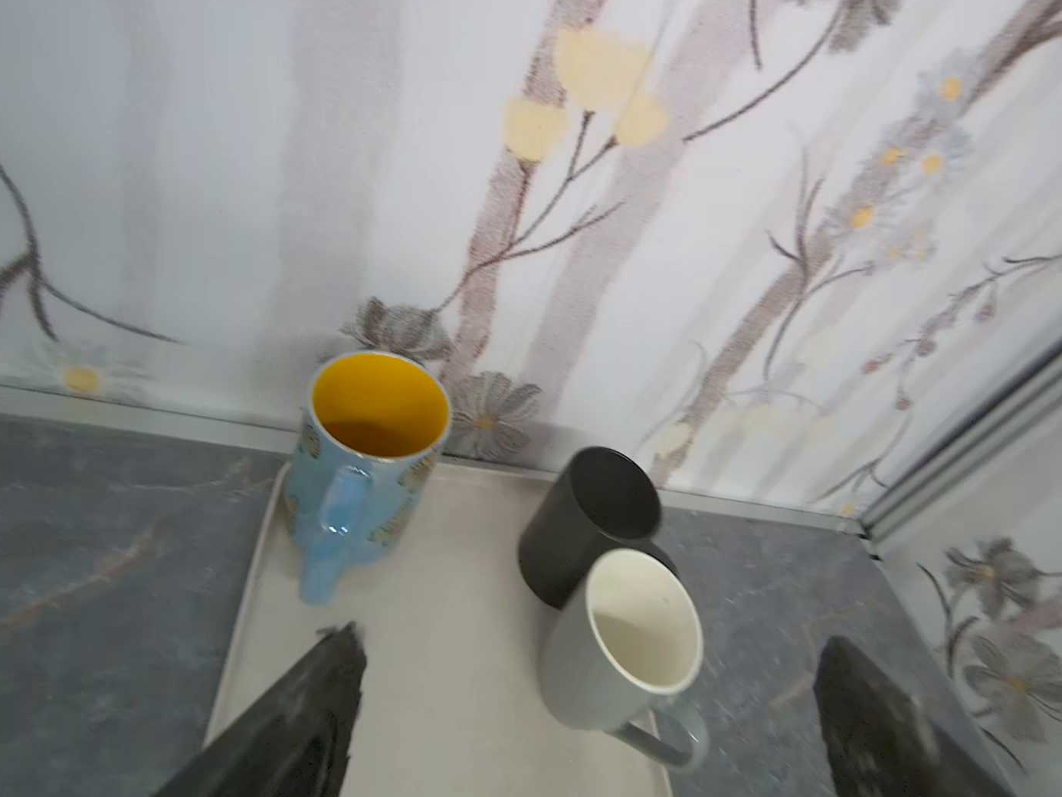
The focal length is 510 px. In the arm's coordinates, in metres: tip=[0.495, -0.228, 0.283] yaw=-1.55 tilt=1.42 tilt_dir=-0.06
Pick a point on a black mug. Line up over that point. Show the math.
Black mug: at (564, 536)
Spot straight below the gripper: below the image
Gap right in the image ~ 0.089 m
Gap up in the image ~ 0.180 m
Image right, in the arm's axes = (cos(yaw), sin(yaw)) = (cos(-1.55), sin(-1.55)) = (0.021, -1.000)
Image up, in the arm's axes = (-sin(yaw), cos(yaw)) = (1.000, 0.021)
Move = gap right * image right + gap up * image up = 0.089 * (0.021, -1.000) + 0.180 * (1.000, 0.021) = (0.182, -0.085) m
Target = tip + move = (0.495, -0.228) + (0.182, -0.085) = (0.677, -0.313) m
Distance to move = sqrt(0.182**2 + (-0.085)**2) = 0.201 m
Lined up to begin with (within 0.02 m)? 0.201 >= 0.02, so no
